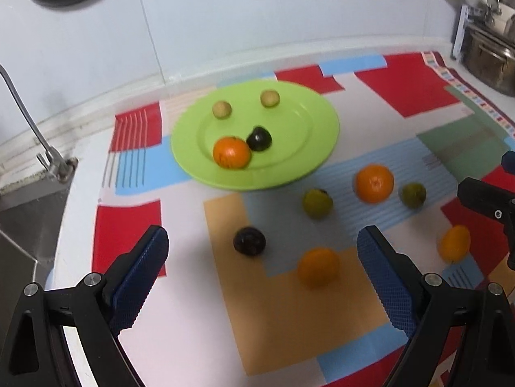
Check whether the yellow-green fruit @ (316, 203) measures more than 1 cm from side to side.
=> Yep.
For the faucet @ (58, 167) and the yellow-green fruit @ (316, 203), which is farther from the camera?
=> The faucet.
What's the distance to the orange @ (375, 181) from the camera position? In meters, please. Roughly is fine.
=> 0.22 m.
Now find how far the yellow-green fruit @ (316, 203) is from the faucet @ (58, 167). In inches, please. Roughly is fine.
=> 16 in.
